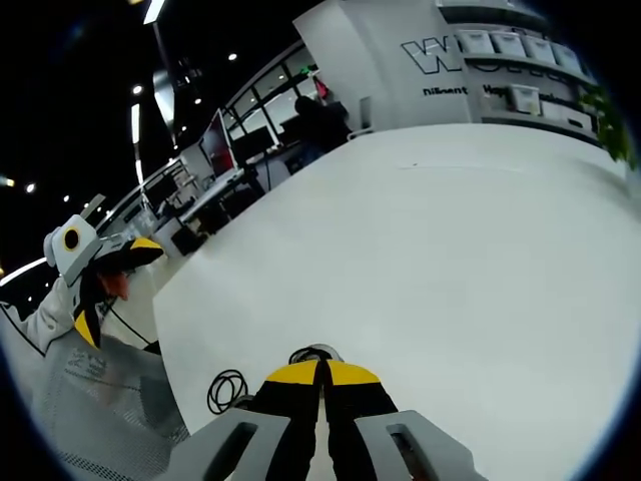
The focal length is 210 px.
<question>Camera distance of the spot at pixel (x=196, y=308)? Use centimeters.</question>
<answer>30.0</answer>
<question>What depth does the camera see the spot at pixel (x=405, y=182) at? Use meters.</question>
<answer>0.351</answer>
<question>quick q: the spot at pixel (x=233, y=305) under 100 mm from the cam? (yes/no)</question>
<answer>no</answer>
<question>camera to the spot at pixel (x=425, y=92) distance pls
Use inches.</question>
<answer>50.4</answer>
